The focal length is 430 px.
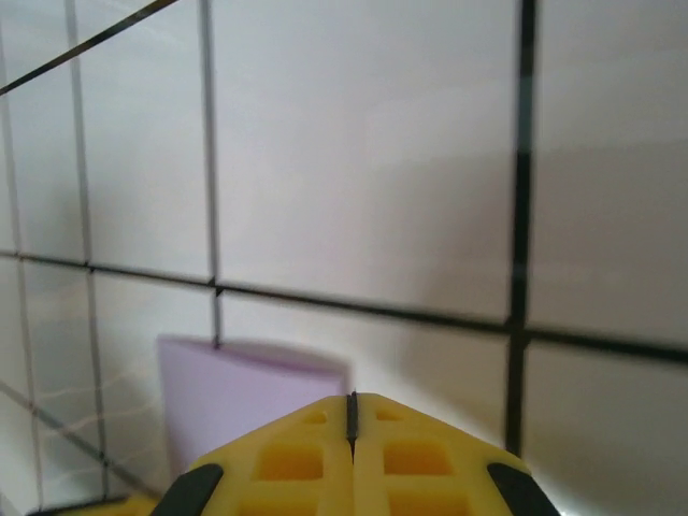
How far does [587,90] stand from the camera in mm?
76

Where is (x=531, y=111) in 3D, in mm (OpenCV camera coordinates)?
(36, -29, 82)

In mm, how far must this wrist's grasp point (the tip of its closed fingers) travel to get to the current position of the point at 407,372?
19

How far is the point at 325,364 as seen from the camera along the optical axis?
119 mm

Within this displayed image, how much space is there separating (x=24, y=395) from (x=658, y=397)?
0.351 m

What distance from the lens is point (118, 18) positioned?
0.168 meters

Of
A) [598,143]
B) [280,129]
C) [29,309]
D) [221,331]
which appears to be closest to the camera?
[598,143]

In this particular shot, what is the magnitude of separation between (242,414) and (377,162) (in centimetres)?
9.6

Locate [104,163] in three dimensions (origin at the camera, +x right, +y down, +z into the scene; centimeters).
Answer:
(-10.5, -4.3, 18.6)

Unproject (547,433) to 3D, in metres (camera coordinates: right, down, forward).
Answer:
(0.041, 0.035, 0.085)

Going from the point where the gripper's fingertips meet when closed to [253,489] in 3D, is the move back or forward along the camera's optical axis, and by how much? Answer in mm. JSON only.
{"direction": "back", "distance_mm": 35}

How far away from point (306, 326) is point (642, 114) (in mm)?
91

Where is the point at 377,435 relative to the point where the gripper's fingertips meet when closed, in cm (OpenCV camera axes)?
(0.4, -0.5, -2.2)

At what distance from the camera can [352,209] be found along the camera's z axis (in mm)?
109

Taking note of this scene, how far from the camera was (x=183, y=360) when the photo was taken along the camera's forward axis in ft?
0.534

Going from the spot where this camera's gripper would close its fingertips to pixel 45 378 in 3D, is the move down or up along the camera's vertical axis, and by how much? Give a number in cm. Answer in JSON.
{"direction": "down", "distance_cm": 3.7}

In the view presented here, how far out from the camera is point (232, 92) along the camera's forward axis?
132mm

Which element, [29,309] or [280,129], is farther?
[29,309]

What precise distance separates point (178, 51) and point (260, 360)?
4.31 inches

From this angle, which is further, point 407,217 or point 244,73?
point 244,73

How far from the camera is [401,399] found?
106 mm

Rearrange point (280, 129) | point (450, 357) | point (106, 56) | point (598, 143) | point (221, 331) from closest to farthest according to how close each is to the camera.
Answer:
point (598, 143)
point (450, 357)
point (280, 129)
point (221, 331)
point (106, 56)

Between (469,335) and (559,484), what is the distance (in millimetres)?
34

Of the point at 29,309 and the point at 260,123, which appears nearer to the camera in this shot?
the point at 260,123

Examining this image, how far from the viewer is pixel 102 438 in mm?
215

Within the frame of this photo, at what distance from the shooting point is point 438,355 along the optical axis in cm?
9.8

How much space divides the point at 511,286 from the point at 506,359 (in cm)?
1.6
